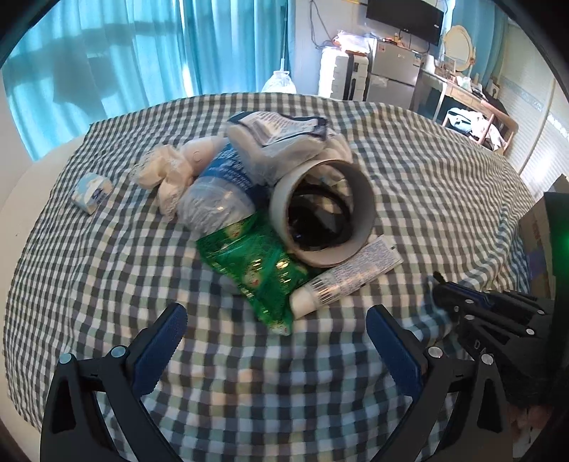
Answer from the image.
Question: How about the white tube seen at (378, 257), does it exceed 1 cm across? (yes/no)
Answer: Yes.

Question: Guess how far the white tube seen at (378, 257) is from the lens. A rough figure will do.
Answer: 0.17 m.

